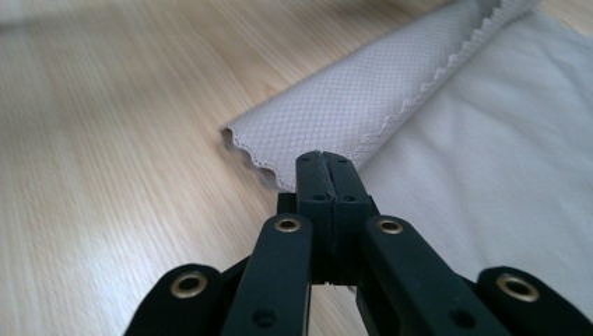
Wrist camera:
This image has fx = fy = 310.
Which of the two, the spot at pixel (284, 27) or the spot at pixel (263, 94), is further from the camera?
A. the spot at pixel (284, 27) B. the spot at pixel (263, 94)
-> A
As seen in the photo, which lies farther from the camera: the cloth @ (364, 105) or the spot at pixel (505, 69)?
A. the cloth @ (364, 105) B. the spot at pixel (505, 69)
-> B
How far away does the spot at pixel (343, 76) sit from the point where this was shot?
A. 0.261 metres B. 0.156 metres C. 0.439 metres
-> B
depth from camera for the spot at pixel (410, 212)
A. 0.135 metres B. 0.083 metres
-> A
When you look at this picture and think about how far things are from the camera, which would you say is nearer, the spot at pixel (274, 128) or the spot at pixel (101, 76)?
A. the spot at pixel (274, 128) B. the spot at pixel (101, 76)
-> A
